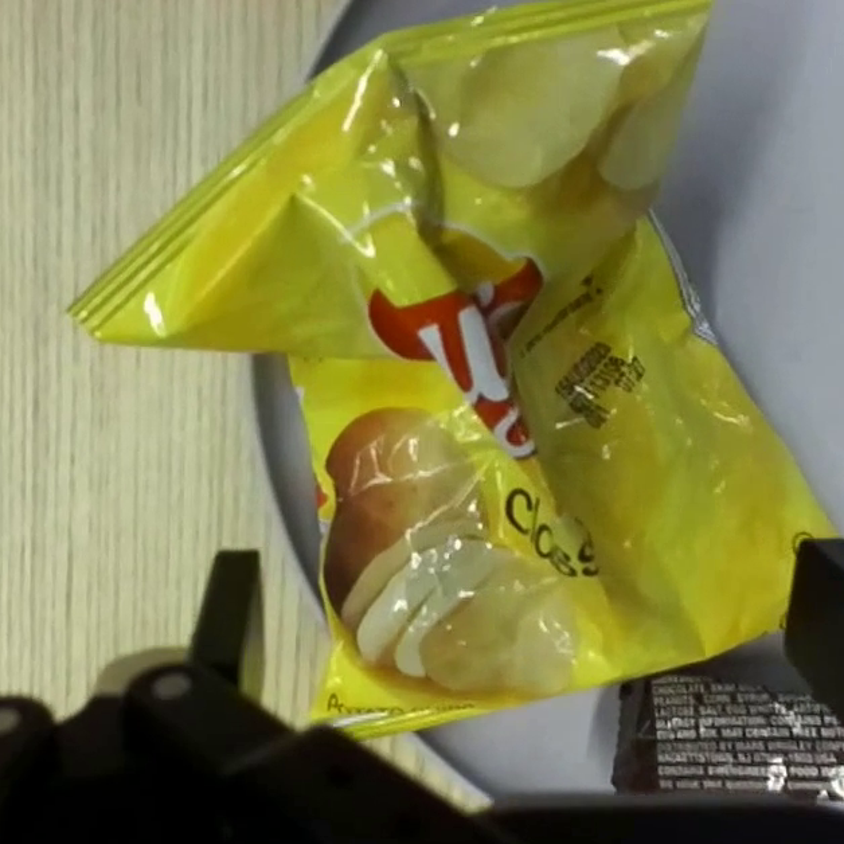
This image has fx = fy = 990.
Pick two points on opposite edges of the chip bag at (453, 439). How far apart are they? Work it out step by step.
Physical span ≈ 13.0 cm
Endpoints: (364, 49), (514, 702)
Span in pixels = √((514 − 364)² + (702 − 49)²) = 670 px
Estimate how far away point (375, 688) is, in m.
0.219
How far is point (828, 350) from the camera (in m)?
0.225
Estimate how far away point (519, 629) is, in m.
0.200
